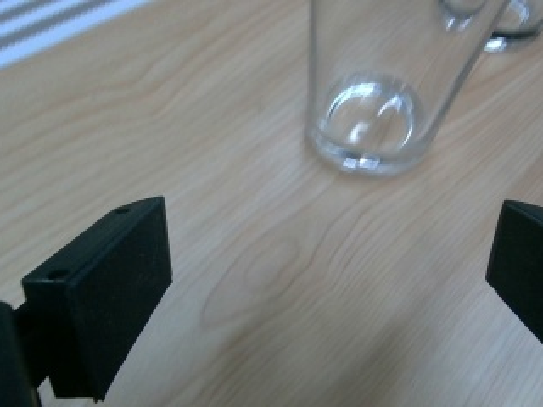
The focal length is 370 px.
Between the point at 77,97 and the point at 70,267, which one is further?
the point at 77,97

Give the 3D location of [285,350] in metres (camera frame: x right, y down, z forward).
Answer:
(0.005, 0.050, 0.124)

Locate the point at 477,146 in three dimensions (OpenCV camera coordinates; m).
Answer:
(0.095, -0.026, 0.163)

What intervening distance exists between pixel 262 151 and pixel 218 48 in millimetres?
76

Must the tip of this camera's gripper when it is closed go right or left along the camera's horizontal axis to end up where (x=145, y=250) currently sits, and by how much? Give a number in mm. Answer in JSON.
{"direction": "left", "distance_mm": 46}

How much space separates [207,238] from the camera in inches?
5.75

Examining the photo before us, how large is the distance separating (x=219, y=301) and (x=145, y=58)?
0.14 meters

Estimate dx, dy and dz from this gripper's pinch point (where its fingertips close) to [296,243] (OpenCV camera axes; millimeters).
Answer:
(-7, 8, 31)

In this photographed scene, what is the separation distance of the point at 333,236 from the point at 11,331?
0.352ft

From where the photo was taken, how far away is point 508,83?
0.18m

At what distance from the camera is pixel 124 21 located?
0.715ft

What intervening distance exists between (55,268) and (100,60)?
0.561 ft

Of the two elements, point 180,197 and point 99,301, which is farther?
point 180,197

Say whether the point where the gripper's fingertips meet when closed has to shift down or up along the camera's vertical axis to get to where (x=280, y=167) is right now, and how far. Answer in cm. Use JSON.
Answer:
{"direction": "up", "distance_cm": 2.4}

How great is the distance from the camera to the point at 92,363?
6.6cm

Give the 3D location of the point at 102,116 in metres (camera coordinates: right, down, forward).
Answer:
(-0.080, -0.042, 0.181)

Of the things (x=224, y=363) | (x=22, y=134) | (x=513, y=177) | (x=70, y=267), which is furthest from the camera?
(x=22, y=134)

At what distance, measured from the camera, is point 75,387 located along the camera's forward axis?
0.219 feet

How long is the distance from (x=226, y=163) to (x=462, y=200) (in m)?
0.10

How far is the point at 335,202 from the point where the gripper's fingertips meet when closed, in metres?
0.04

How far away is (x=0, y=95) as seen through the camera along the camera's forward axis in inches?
7.48

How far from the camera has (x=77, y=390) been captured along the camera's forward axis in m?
0.07

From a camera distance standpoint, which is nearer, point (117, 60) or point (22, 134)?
point (22, 134)

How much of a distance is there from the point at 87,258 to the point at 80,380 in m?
0.02

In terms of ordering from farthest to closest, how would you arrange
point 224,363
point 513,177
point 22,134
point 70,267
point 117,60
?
1. point 117,60
2. point 22,134
3. point 513,177
4. point 224,363
5. point 70,267

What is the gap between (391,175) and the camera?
15.6cm

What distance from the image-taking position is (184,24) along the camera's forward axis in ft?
0.70
